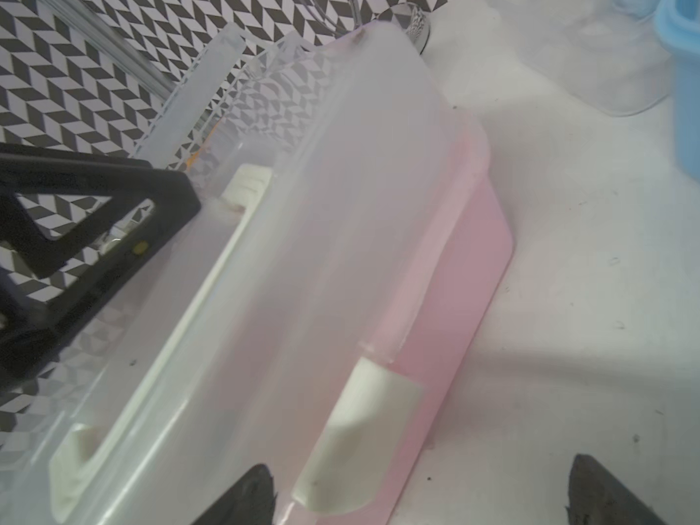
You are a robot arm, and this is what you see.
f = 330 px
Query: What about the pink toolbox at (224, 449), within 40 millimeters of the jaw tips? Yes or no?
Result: no
